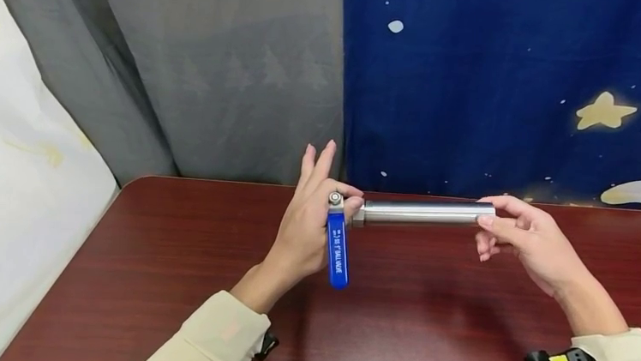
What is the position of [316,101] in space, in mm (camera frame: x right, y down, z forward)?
(-5, -129, 597)

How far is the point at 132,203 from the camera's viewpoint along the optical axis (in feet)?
2.311

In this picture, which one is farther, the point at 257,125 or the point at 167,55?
the point at 257,125

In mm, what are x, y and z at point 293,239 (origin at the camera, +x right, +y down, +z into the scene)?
(-27, 65, 404)

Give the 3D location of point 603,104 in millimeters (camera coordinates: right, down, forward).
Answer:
(403, -120, 555)

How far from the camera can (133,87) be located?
67.8cm

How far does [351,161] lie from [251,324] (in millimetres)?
372

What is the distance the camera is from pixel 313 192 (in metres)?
0.419

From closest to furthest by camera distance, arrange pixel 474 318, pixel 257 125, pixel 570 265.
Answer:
1. pixel 570 265
2. pixel 474 318
3. pixel 257 125

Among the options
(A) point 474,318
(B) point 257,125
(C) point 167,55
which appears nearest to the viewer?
(A) point 474,318

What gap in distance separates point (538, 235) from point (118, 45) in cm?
68.5

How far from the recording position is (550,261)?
384 mm

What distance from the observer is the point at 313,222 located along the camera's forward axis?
400mm

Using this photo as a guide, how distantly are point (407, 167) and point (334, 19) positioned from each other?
11.43 inches

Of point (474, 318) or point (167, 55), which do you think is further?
point (167, 55)

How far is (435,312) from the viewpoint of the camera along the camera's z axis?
539 millimetres

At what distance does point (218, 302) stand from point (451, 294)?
1.101ft

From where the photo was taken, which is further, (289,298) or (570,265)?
(289,298)

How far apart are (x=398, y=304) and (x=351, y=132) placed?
0.949ft

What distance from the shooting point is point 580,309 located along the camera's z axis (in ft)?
1.220

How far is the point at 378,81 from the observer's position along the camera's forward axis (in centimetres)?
55.7

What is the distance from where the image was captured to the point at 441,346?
508 millimetres

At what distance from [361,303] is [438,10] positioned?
0.428 m
